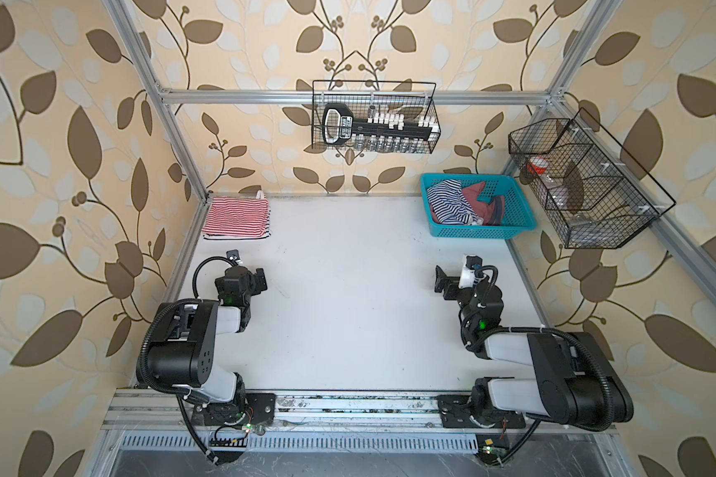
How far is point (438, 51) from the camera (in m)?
0.85
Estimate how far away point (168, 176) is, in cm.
103.5
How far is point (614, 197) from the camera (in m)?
0.70
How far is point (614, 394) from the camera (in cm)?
42.6
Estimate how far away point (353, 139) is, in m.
0.89
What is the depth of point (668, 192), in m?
0.60
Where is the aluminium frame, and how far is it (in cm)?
(692, 256), 55.6 cm
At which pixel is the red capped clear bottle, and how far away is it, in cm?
(539, 164), 89.0 cm
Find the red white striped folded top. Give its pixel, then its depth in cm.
(227, 218), 112.0 cm
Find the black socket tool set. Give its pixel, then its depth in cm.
(378, 132), 85.3 cm
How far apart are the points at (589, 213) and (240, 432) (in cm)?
100.8
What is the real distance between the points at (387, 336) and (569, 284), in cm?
55.2
